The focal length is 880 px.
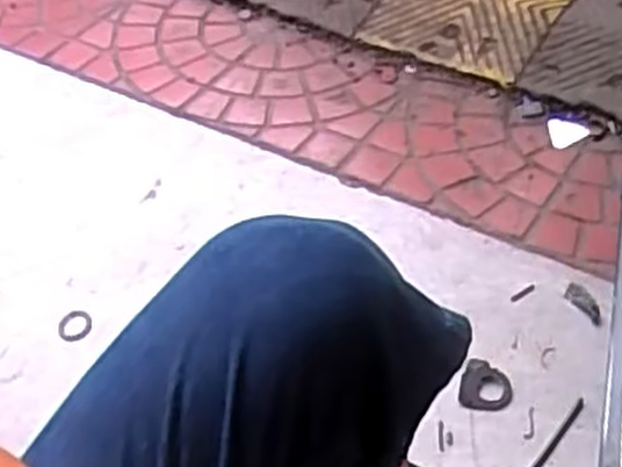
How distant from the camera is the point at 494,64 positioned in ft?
3.845

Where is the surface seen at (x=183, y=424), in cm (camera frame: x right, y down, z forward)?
(-5.7, 8.6, 39.7)

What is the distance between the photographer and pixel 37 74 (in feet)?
4.207

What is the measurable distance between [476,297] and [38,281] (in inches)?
19.80

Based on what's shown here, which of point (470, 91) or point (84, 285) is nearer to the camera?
point (84, 285)

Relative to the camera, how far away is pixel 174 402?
40.0 centimetres

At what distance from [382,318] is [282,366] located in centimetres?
5.4

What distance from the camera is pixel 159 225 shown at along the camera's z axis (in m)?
1.057

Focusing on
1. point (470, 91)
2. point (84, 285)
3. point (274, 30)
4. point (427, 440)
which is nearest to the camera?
point (427, 440)

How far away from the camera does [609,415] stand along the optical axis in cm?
62.0

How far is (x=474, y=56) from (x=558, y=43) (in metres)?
0.116

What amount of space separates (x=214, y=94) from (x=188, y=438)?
0.852 meters

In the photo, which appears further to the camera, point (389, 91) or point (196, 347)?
point (389, 91)

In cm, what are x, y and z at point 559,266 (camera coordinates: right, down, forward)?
(27.4, 3.6, 94.7)

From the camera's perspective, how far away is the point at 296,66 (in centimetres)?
122.9

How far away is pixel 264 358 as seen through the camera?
1.295 ft

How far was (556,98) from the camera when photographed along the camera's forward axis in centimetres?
112.6

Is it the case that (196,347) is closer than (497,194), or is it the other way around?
(196,347)

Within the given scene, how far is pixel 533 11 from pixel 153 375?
0.977 m

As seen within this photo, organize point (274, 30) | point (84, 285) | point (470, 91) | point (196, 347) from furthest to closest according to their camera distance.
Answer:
point (274, 30)
point (470, 91)
point (84, 285)
point (196, 347)

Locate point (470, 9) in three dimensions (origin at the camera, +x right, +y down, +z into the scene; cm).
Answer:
(22.7, -31.5, 124.2)

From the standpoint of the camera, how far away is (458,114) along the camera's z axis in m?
1.131

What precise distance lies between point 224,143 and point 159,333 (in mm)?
729
